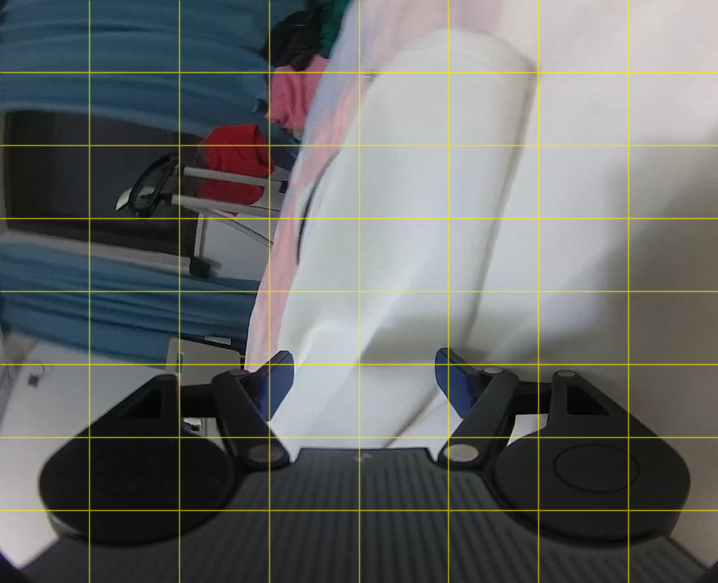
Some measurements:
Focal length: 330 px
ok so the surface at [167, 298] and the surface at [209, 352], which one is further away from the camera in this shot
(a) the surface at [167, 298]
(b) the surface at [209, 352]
a
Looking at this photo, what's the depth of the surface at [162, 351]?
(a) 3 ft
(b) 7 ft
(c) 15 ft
b
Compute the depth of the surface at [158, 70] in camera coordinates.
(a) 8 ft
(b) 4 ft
b
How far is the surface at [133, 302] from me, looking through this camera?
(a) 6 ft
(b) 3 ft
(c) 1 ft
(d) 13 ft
a
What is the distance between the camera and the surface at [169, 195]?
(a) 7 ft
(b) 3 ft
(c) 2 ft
b
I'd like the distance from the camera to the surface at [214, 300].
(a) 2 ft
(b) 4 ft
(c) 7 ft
c
